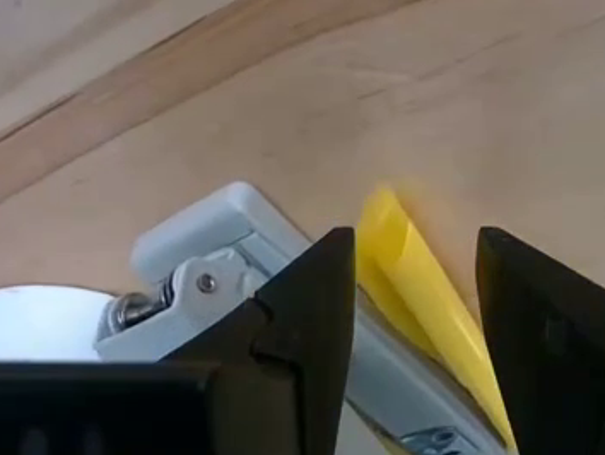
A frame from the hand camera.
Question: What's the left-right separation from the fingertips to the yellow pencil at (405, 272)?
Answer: Left by 0.003 meters

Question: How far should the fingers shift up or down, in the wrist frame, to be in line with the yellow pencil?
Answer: Down by 0.009 meters

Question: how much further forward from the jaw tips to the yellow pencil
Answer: 0.008 meters

